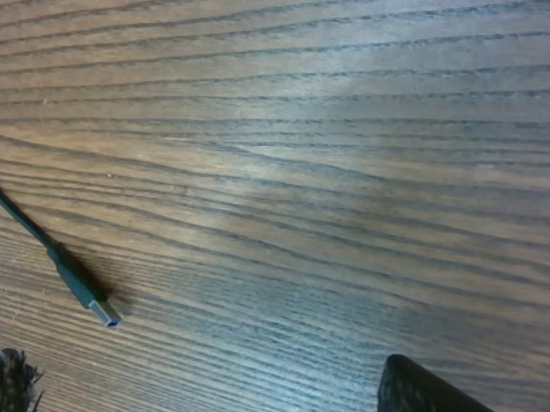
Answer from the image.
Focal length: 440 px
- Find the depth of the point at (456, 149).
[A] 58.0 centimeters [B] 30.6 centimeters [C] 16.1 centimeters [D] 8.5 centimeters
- C
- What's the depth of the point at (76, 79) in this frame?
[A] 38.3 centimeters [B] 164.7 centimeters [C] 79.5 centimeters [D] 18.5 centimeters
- D
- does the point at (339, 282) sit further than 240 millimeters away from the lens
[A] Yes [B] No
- B
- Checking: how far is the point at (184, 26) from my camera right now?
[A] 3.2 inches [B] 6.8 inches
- B
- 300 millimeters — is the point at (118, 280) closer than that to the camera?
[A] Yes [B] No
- A
